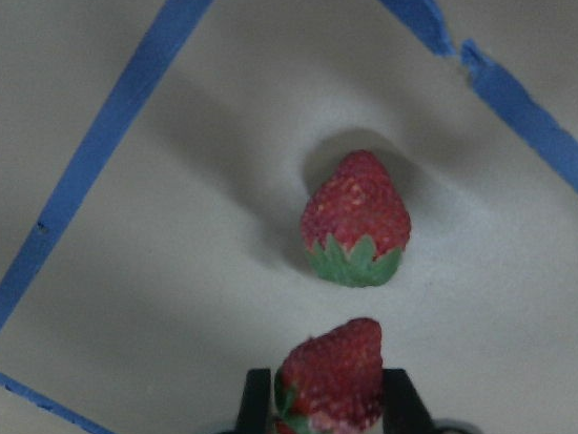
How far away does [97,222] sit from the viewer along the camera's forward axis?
17.5 cm

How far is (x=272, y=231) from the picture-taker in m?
0.169

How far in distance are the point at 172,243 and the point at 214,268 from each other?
1.8 cm

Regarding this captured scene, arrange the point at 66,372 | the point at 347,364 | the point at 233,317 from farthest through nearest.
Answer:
the point at 66,372 > the point at 233,317 > the point at 347,364

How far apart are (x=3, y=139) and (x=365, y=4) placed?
12.2 cm

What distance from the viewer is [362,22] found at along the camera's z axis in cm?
13.0

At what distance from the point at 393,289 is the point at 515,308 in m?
0.044

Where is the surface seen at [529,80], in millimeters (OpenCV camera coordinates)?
(66, -37, 134)

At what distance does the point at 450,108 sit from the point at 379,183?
0.030 meters

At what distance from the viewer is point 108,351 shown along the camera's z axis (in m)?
0.211

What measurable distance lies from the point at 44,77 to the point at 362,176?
0.327ft

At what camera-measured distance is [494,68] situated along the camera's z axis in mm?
133

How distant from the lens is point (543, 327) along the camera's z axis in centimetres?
17.9

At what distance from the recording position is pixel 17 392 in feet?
0.772

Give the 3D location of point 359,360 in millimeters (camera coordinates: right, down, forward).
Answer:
(20, 41, 137)

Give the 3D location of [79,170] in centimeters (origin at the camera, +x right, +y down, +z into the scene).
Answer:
(-7.0, -1.6, 16.4)

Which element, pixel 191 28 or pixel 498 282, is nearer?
pixel 191 28

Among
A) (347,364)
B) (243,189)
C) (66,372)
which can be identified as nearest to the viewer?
(347,364)

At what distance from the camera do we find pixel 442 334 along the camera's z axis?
18.6 centimetres

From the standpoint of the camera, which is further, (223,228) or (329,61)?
(223,228)

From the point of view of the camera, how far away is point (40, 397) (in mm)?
235

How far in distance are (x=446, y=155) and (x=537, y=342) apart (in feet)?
0.289
